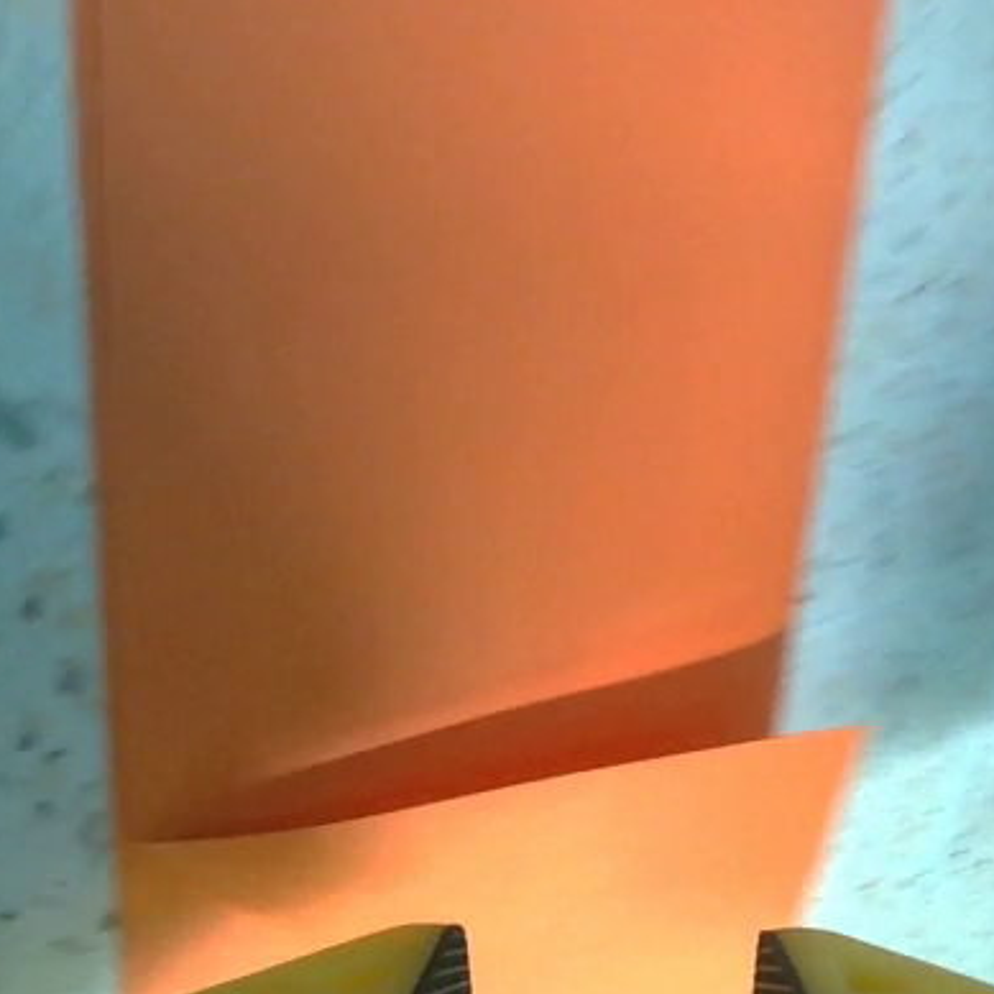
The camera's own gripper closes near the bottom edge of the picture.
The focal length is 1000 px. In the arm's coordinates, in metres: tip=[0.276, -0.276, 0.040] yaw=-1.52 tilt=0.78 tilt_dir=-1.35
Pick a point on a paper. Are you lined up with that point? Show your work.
Paper: at (463, 282)
Spot straight below the gripper: (427, 839)
Gap right in the picture ≈ 0.008 m
Gap up in the picture ≈ 0.061 m
Picture right, in the arm's axes = (cos(yaw), sin(yaw)) = (cos(-1.52), sin(-1.52)) = (0.051, -0.999)
Picture up, in the arm's axes = (-sin(yaw), cos(yaw)) = (0.999, 0.051)
Move = gap right × picture right + gap up × picture up = 0.008 × (0.051, -0.999) + 0.061 × (0.999, 0.051) = (0.061, -0.005) m
Target = tip + move = (0.276, -0.276) + (0.061, -0.005) = (0.337, -0.281) m
Length of the move = √(0.061² + (-0.005)²) = 0.061 m
Lined up (within 0.02 m)? 0.061 ≥ 0.02, so no
